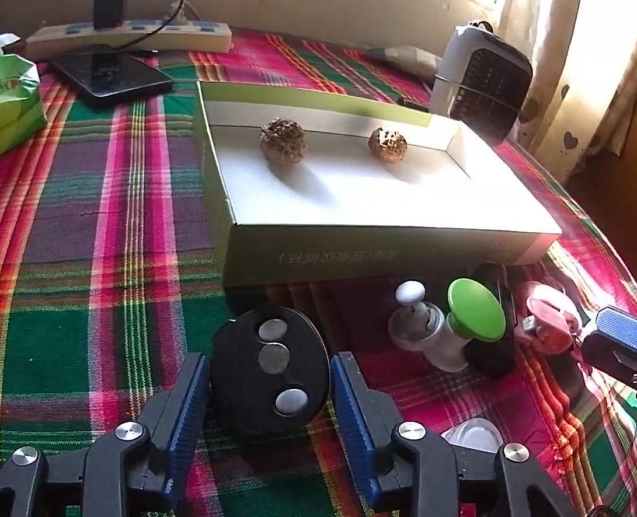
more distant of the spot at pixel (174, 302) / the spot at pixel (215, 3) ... The spot at pixel (215, 3).
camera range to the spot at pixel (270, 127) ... 20.7 cm.
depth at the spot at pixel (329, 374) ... 11.2 cm.
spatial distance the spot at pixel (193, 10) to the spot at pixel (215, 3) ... 6.7 cm.
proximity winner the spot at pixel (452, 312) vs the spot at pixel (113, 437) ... The spot at pixel (113, 437).
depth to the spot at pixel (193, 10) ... 40.1 cm.
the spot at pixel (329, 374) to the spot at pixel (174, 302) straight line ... 7.0 cm.
